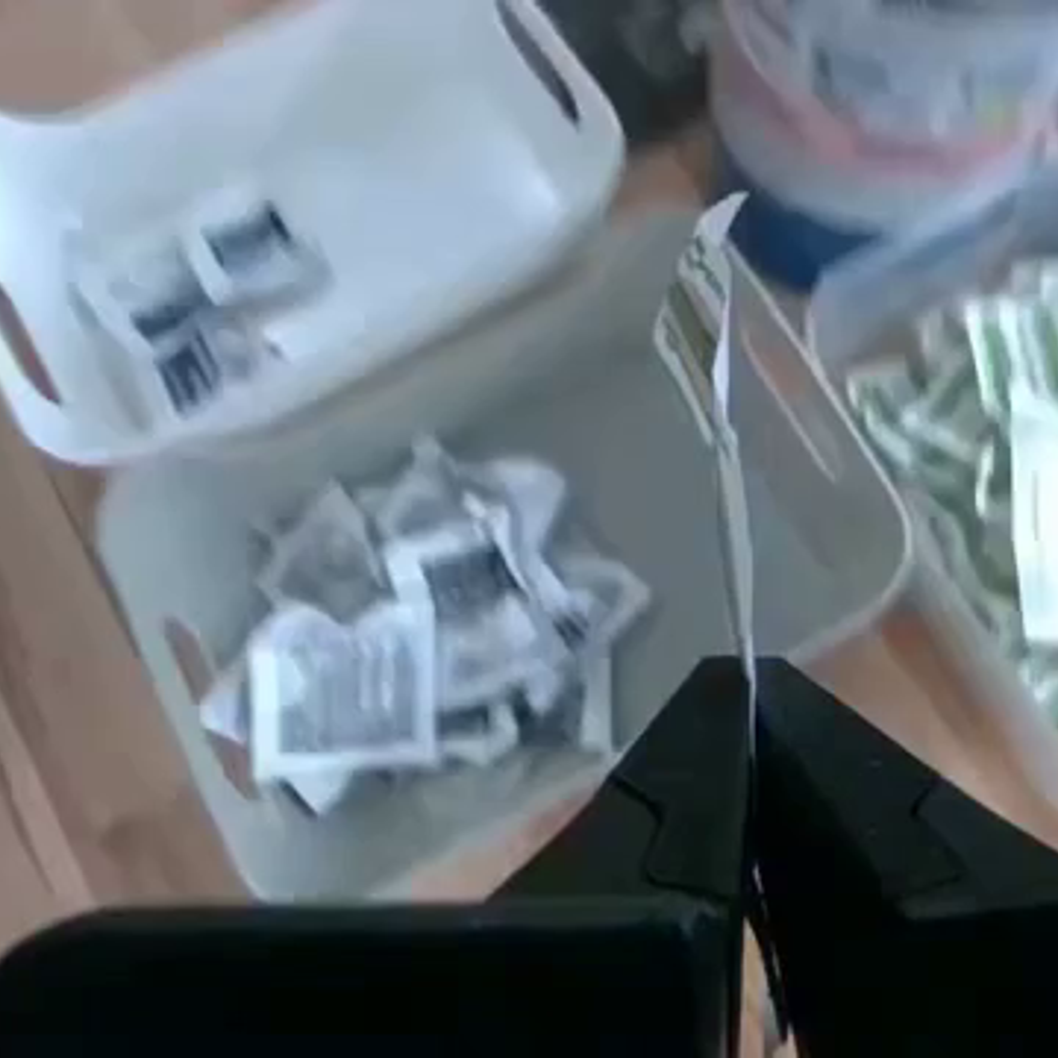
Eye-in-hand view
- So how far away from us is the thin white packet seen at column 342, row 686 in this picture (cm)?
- Seen from the camera, the thin white packet seen at column 342, row 686 lies at a depth of 28.0 centimeters.
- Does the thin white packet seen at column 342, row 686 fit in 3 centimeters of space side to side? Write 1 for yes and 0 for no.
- 0
